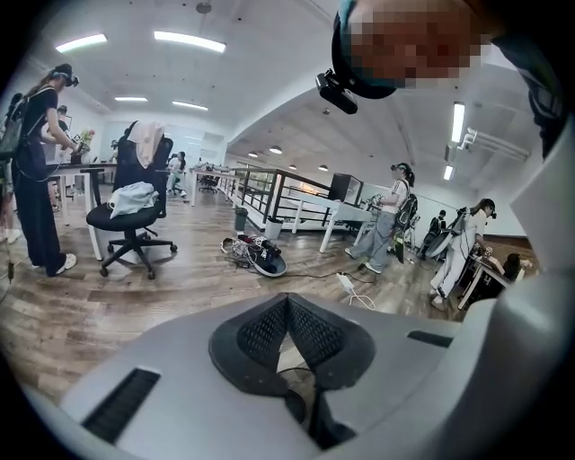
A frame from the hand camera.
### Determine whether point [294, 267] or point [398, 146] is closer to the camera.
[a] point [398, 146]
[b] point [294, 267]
b

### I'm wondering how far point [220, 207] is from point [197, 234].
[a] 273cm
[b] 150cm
b

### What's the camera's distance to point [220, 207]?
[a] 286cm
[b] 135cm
a

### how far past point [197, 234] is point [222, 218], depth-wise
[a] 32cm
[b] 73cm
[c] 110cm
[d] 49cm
b

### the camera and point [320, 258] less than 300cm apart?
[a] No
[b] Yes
b

